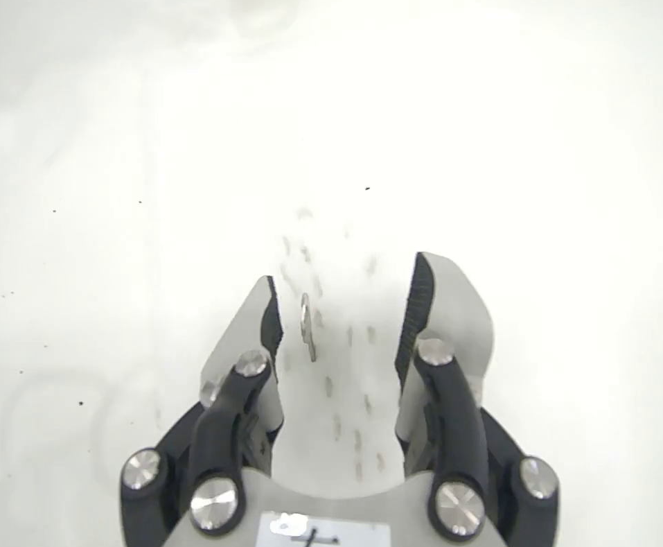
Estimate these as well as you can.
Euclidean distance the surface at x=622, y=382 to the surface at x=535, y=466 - 10.6 centimetres
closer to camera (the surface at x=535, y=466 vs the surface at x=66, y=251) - the surface at x=535, y=466
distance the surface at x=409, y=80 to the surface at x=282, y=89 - 6.3 centimetres
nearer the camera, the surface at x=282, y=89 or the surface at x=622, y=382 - the surface at x=622, y=382
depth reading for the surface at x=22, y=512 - 14.0 centimetres
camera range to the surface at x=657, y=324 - 13.8 centimetres
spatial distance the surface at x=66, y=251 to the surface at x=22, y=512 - 12.7 centimetres
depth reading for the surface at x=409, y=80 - 16.3 centimetres
